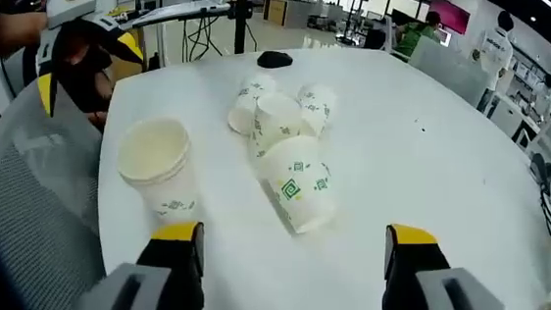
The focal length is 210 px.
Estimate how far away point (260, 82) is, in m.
0.32
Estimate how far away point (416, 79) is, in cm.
73.5
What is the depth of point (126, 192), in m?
0.19
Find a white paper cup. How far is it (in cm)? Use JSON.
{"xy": [258, 85], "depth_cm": 31.4}
